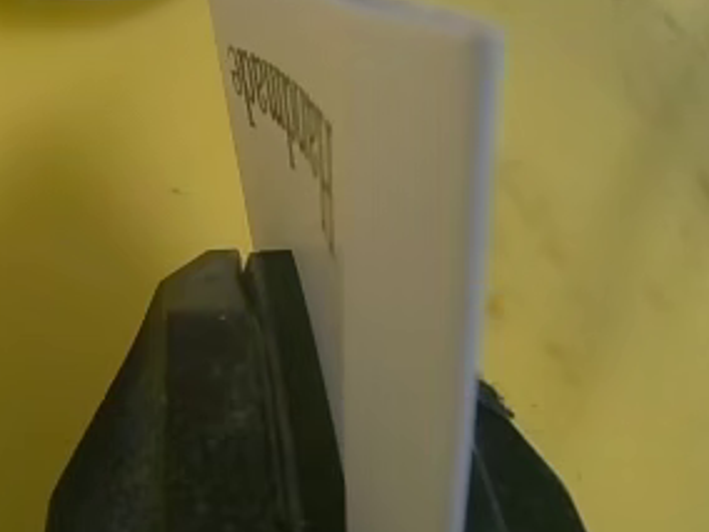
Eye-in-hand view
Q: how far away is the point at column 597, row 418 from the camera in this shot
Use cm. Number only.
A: 17.2
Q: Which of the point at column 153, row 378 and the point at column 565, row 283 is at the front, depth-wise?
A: point at column 153, row 378
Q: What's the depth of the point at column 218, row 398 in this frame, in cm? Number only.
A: 6.8
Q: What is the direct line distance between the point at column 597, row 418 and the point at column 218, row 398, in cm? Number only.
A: 11.6
